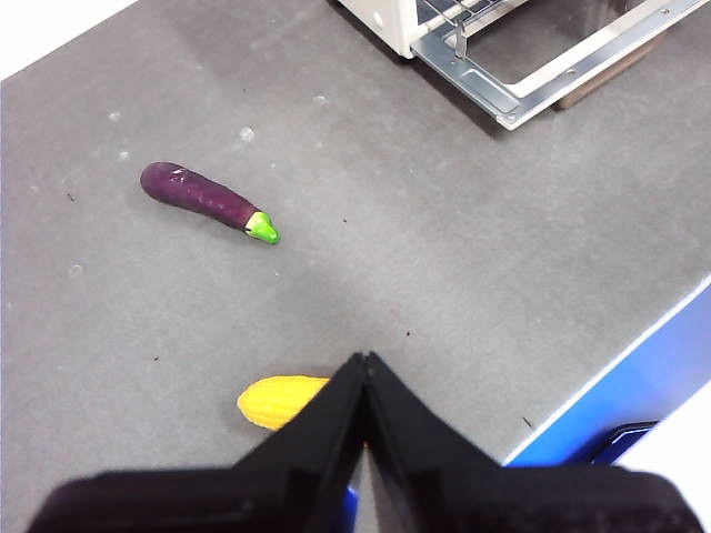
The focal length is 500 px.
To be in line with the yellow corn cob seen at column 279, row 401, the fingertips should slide 0.066 meters left.
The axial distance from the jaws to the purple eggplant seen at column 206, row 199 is 0.385 meters.
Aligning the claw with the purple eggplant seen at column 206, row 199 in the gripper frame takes 0.157 meters left and 0.040 meters down.
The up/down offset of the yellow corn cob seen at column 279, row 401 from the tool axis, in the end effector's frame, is 0.162 meters down.
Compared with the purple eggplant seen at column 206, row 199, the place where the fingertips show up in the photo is lower.
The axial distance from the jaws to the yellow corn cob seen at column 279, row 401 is 0.224 meters.
